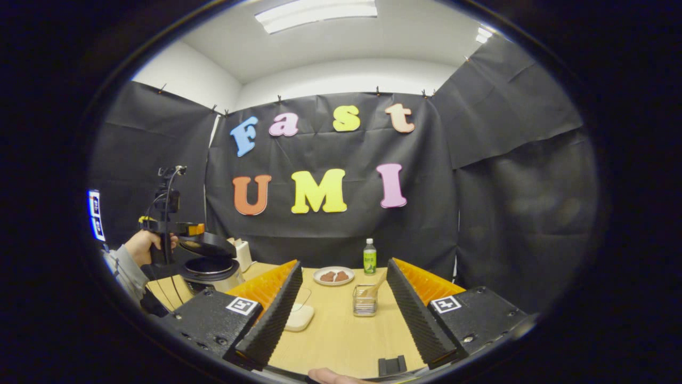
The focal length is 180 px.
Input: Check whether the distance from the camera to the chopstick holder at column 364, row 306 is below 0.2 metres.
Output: no
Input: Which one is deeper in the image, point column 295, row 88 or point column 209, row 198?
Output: Checking point column 209, row 198 against point column 295, row 88, the farther from the camera turns out to be point column 295, row 88.
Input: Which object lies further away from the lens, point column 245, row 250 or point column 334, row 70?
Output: Of the pair point column 245, row 250 and point column 334, row 70, the one farther out is point column 334, row 70.
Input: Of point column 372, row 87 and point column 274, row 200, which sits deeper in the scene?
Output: Of point column 372, row 87 and point column 274, row 200, the one with the larger depth is point column 372, row 87.
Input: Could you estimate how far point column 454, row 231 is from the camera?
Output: The distance between the lens and point column 454, row 231 is 0.905 metres.
